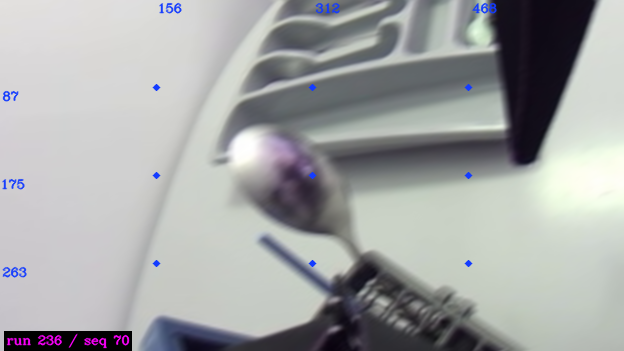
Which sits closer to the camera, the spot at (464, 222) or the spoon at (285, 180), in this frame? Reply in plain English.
The spoon at (285, 180) is the nearer one.
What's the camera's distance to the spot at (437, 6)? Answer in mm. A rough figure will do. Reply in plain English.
It's roughly 444 mm from the lens.
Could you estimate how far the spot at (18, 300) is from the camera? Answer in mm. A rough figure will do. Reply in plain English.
481 mm or so.
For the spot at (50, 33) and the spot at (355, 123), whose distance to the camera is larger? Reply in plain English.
That would be the spot at (50, 33).
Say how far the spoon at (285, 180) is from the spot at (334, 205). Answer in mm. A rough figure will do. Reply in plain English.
About 26 mm apart.
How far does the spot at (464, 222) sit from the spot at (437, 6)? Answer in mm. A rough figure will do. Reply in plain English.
That's roughly 260 mm.
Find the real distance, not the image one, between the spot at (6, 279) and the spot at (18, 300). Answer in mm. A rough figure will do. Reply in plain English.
roughly 33 mm
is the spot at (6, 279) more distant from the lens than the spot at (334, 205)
yep
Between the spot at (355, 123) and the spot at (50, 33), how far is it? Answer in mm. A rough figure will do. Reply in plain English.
Roughly 503 mm in a straight line.
